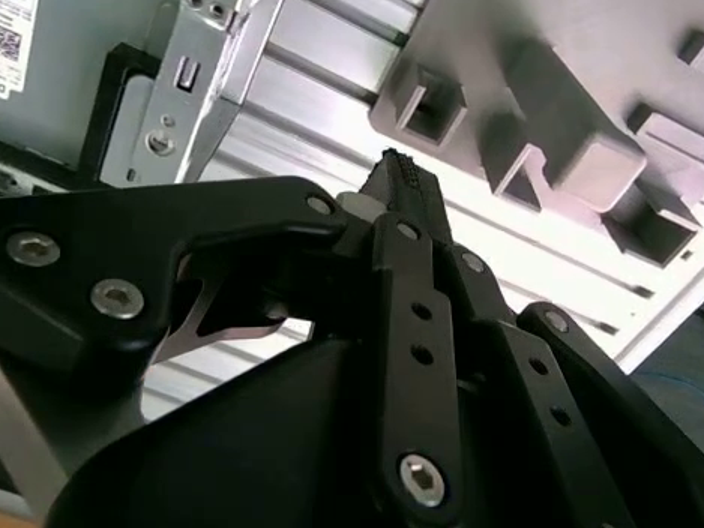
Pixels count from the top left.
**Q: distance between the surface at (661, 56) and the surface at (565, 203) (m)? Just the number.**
0.104

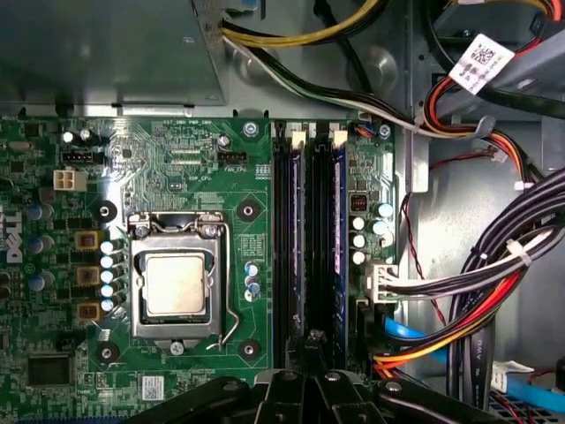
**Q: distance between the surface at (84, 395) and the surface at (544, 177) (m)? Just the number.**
0.251

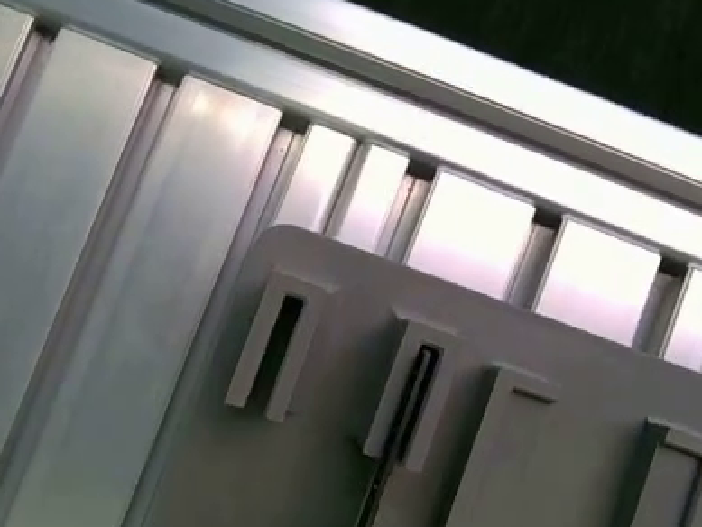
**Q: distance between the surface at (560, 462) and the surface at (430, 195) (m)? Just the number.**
0.084

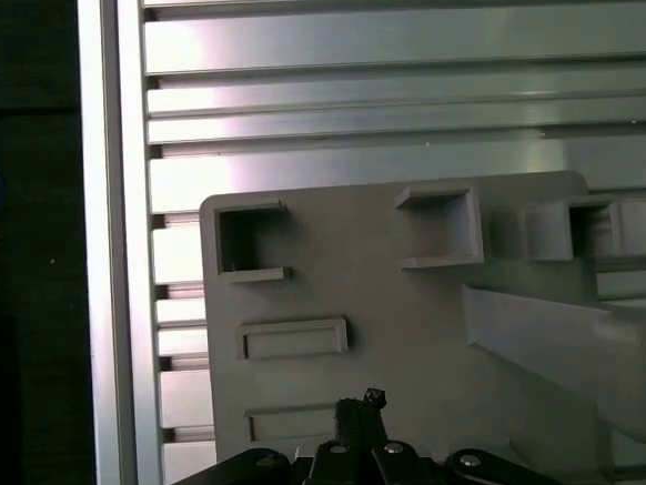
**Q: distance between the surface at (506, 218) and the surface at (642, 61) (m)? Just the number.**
0.127

